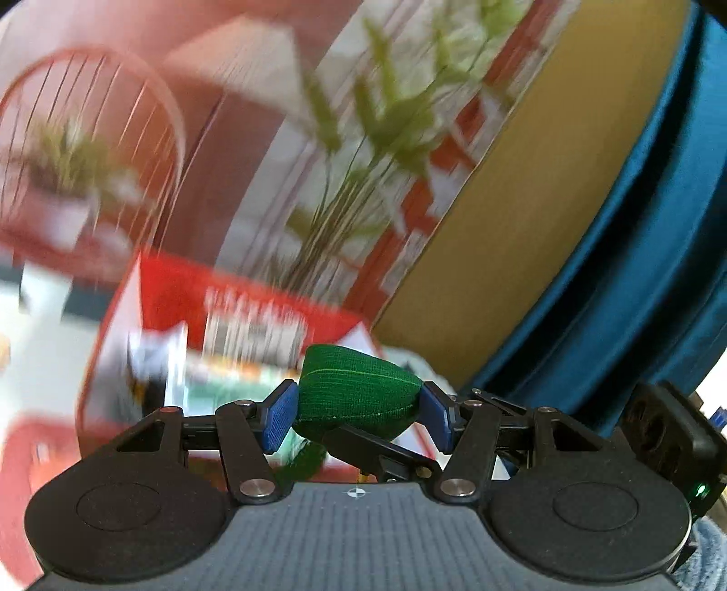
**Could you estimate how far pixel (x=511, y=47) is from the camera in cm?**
49.6 cm

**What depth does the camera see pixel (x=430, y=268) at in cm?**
74.3 cm

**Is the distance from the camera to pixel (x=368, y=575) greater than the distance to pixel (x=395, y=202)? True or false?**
false

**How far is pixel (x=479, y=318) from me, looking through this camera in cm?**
75.7 cm

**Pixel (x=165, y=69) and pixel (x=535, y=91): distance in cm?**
72.2 cm

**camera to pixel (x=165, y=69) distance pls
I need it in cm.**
34.7 cm

